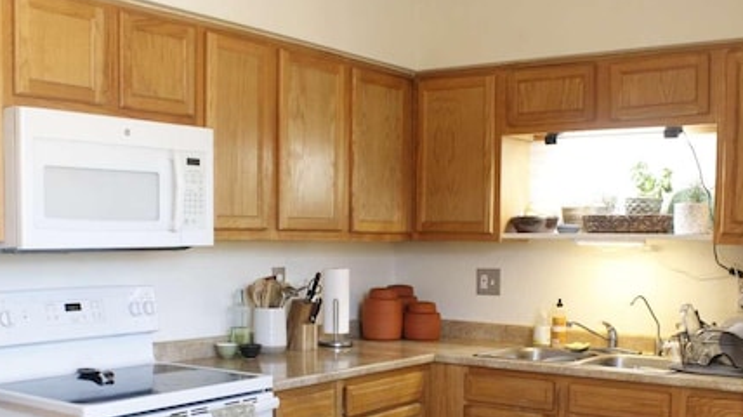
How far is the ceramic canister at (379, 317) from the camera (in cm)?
450.0
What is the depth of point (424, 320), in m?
4.520
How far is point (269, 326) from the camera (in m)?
3.861
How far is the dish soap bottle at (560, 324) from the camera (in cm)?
426.6
